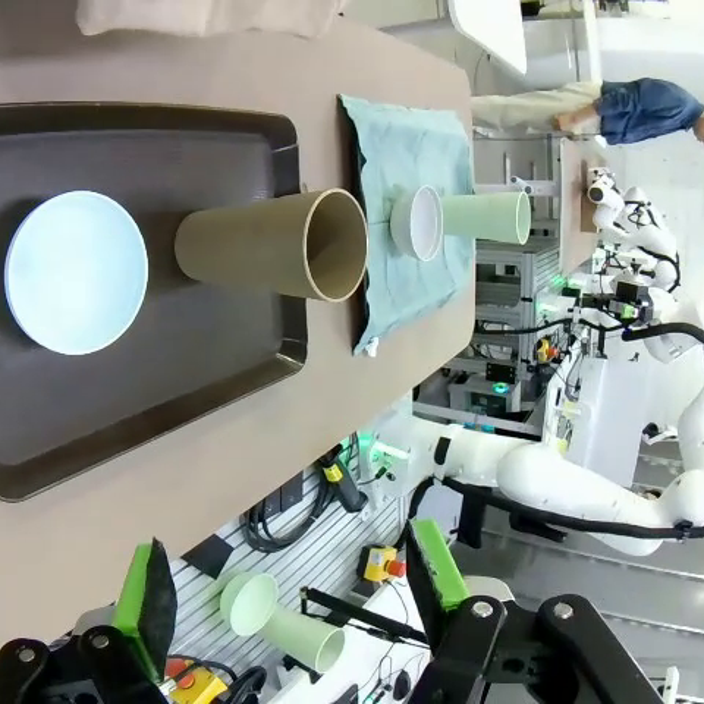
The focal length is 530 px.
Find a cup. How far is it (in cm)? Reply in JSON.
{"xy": [298, 245], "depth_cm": 36.8}
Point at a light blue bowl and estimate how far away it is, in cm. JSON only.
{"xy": [77, 255], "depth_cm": 34.4}
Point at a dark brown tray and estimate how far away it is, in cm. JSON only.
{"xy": [44, 414], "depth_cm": 38.2}
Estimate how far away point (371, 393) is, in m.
0.818
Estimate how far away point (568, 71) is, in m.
3.272
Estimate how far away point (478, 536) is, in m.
2.542
